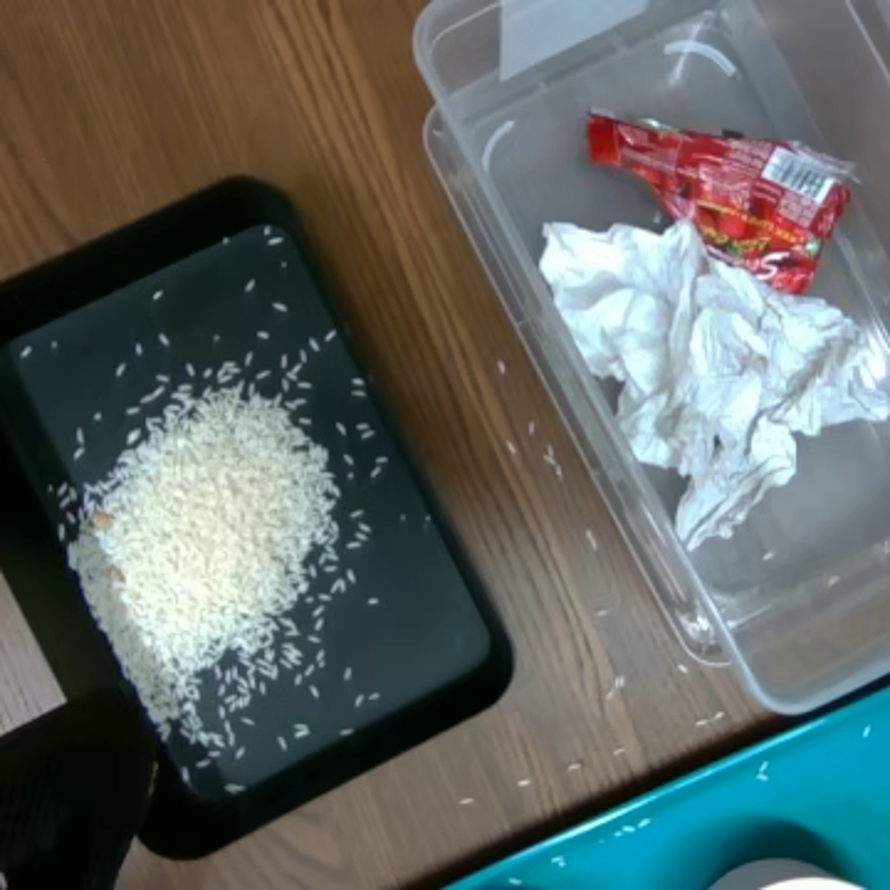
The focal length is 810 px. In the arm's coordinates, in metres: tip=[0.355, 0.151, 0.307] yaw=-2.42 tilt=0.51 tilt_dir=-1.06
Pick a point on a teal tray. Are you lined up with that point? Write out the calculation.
Teal tray: pixel (807, 799)
Where the gripper would land: (462, 537)
Error right in the picture ≈ 0.181 m
Error up in the picture ≈ -0.137 m
Picture right, in the arm's axes = (cos(yaw), sin(yaw)) = (cos(-2.42), sin(-2.42)) = (-0.751, -0.661)
Picture up, in the arm's axes = (-sin(yaw), cos(yaw)) = (0.661, -0.751)
Move = error right × picture right + error up × picture up = 0.181 × (-0.751, -0.661) + (-0.137) × (0.661, -0.751) = (-0.226, -0.017) m
New position = tip + move = (0.355, 0.151) + (-0.226, -0.017) = (0.129, 0.134) m
Distance to move = √((-0.226)² + (-0.017)²) = 0.227 m
Lined up (within 0.02 m)? 0.227 ≥ 0.02, so no
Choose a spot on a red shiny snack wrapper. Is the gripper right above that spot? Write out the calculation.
Red shiny snack wrapper: pixel (762, 194)
Where the gripper would land: (462, 537)
Error right in the picture ≈ 0.142 m
Error up in the picture ≈ 0.169 m
Picture right, in the arm's axes = (cos(yaw), sin(yaw)) = (cos(-2.42), sin(-2.42)) = (-0.751, -0.661)
Picture up, in the arm's axes = (-sin(yaw), cos(yaw)) = (0.661, -0.751)
Move = error right × picture right + error up × picture up = 0.142 × (-0.751, -0.661) + 0.169 × (0.661, -0.751) = (0.005, -0.221) m
New position = tip + move = (0.355, 0.151) + (0.005, -0.221) = (0.360, -0.070) m
Distance to move = √(0.005² + (-0.221)²) = 0.221 m
Lined up (within 0.02 m)? 0.221 ≥ 0.02, so no
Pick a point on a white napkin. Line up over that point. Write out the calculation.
White napkin: pixel (735, 357)
Where the gripper would land: (462, 537)
Error right in the picture ≈ 0.125 m
Error up in the picture ≈ 0.088 m
Picture right, in the arm's axes = (cos(yaw), sin(yaw)) = (cos(-2.42), sin(-2.42)) = (-0.751, -0.661)
Picture up, in the arm's axes = (-sin(yaw), cos(yaw)) = (0.661, -0.751)
Move = error right × picture right + error up × picture up = 0.125 × (-0.751, -0.661) + 0.088 × (0.661, -0.751) = (-0.036, -0.149) m
New position = tip + move = (0.355, 0.151) + (-0.036, -0.149) = (0.319, 0.002) m
Distance to move = √((-0.036)² + (-0.149)²) = 0.153 m
Lined up already (within 0.02 m)? 0.153 ≥ 0.02, so no
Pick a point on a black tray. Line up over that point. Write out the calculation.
Black tray: pixel (16, 357)
Where the gripper would land: (462, 537)
Error right in the picture ≈ -0.220 m
Error up in the picture ≈ 0.087 m
Picture right, in the arm's axes = (cos(yaw), sin(yaw)) = (cos(-2.42), sin(-2.42)) = (-0.751, -0.661)
Picture up, in the arm's axes = (-sin(yaw), cos(yaw)) = (0.661, -0.751)
Move = error right × picture right + error up × picture up = -0.220 × (-0.751, -0.661) + 0.087 × (0.661, -0.751) = (0.223, 0.080) m
New position = tip + move = (0.355, 0.151) + (0.223, 0.080) = (0.578, 0.231) m
Distance to move = √(0.223² + 0.080²) = 0.237 m
Lined up already (within 0.02 m)? 0.237 ≥ 0.02, so no
